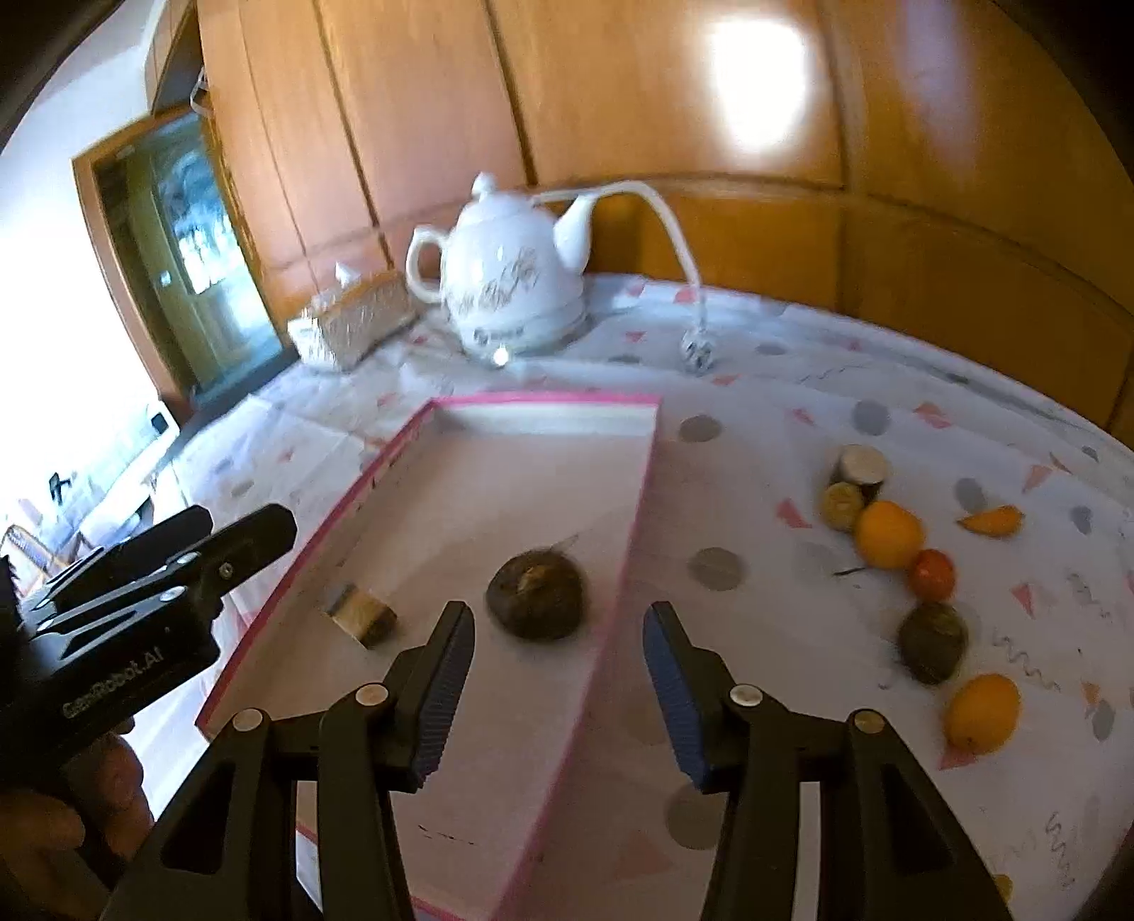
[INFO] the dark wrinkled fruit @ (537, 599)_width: 4.6cm
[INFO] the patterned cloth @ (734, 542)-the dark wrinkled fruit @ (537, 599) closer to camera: the dark wrinkled fruit
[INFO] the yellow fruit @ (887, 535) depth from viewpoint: 17.7cm
